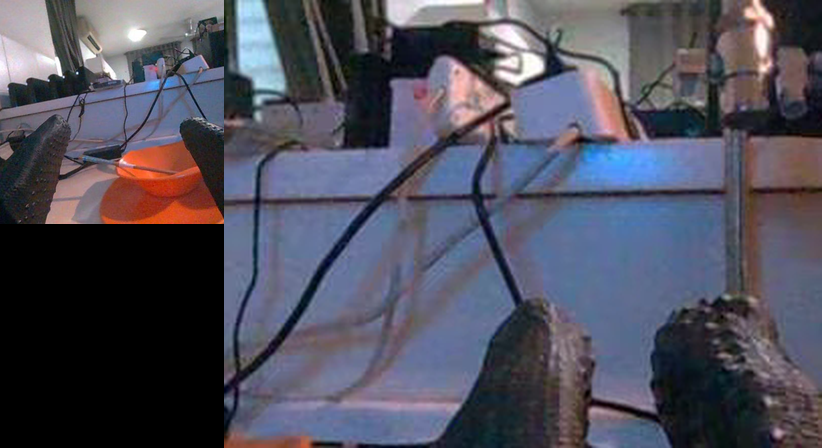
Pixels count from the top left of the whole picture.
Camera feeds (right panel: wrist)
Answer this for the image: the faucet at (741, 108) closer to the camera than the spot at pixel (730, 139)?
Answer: Yes.
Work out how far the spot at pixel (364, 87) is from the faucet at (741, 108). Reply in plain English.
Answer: The straight-line distance between the spot at pixel (364, 87) and the faucet at (741, 108) is 422 mm.
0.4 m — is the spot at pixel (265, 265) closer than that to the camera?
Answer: No.
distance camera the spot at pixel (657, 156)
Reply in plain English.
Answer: The range from the camera to the spot at pixel (657, 156) is 568 mm.
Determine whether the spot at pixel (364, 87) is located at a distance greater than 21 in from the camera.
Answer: Yes.
